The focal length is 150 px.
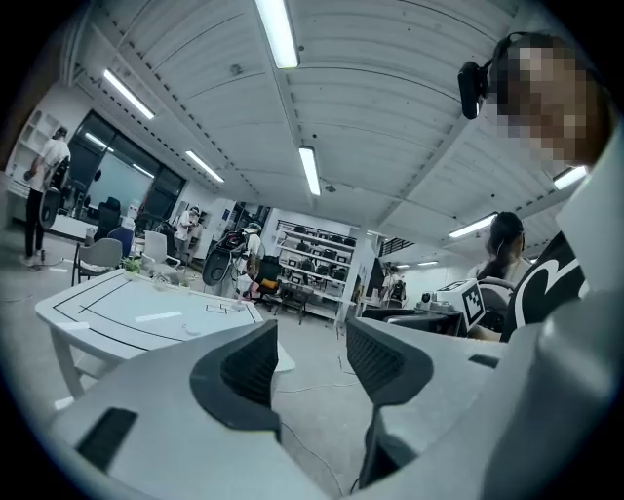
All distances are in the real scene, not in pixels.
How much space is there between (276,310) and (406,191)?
11.600 feet

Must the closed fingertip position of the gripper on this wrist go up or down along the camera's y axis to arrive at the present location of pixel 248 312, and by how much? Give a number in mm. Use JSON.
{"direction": "down", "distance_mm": 300}

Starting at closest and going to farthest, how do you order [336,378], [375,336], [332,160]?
[375,336], [336,378], [332,160]

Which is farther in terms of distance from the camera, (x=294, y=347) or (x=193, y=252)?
(x=193, y=252)

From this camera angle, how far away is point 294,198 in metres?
4.23

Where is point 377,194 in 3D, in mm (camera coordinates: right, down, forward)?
(1337, -1125, 2863)

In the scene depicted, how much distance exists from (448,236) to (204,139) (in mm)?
6444

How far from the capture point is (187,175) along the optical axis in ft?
11.64

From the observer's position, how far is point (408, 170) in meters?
1.96

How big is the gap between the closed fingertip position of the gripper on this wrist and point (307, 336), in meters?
2.68

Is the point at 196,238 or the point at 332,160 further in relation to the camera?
the point at 196,238

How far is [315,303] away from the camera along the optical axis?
13.136ft

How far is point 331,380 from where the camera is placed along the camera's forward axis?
4.335 feet

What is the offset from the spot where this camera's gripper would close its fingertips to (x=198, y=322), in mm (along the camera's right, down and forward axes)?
(-457, 236, 339)

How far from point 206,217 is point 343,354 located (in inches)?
221.40

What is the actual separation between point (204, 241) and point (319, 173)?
176.69 inches

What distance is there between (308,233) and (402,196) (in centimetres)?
244.1

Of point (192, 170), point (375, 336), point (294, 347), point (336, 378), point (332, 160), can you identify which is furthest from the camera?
point (192, 170)

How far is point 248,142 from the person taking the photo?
227.9cm

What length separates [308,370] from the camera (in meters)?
1.43

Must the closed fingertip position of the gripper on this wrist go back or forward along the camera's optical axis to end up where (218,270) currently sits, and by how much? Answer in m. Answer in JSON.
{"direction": "forward", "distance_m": 1.461}

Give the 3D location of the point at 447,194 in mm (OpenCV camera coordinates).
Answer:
(2377, -957, 2023)

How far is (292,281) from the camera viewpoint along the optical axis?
3736mm

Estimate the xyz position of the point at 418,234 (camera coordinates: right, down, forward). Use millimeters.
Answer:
(3157, -404, 3906)

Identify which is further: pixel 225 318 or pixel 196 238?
pixel 196 238

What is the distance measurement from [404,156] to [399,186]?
71.8 centimetres

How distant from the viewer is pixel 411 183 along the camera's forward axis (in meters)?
2.15
